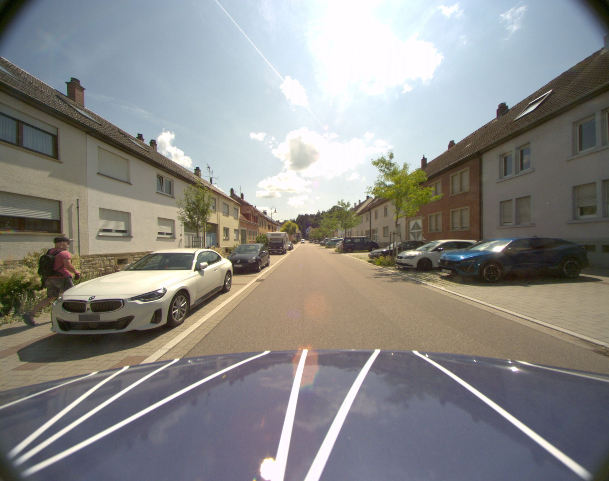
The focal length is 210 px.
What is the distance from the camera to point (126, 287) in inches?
153

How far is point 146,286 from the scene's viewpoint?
3965 millimetres

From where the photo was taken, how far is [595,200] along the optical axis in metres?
8.97

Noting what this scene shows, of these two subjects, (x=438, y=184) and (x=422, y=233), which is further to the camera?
(x=422, y=233)

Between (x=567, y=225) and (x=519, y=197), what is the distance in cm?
281

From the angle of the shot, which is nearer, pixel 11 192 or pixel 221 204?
pixel 11 192

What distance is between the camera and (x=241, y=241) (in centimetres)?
3056

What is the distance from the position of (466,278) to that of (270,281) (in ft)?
23.9

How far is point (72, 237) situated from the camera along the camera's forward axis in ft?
29.3

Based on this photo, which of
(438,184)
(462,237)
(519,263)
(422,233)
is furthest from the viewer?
(422,233)

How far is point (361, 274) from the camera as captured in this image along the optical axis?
10.2 metres

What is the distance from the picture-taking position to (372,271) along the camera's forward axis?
36.3ft

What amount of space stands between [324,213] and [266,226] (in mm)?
13553

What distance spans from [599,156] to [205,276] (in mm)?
15554

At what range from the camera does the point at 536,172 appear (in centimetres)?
1118

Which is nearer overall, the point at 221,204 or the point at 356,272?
the point at 356,272

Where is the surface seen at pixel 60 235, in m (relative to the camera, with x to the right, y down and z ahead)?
(-9.78, -0.29, 8.53)

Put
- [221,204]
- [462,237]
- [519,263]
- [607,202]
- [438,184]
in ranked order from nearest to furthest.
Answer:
[519,263] → [607,202] → [462,237] → [438,184] → [221,204]

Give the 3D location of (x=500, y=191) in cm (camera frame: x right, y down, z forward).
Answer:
(1205, -320, 1322)

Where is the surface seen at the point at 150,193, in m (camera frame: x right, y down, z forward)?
(-9.67, -3.09, 13.38)

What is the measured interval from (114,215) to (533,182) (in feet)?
71.9

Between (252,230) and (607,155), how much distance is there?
3500cm

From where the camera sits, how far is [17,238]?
7.23 m
